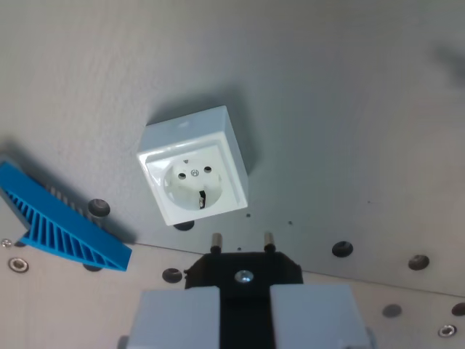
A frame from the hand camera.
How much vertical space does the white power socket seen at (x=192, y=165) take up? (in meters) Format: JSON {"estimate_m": 0.051}
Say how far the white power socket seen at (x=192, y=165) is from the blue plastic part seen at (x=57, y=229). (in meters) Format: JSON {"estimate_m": 0.121}
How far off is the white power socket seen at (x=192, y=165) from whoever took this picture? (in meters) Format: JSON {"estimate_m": 0.304}
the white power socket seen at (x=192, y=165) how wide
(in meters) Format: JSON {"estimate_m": 0.068}
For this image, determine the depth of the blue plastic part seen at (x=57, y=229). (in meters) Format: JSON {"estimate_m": 0.335}
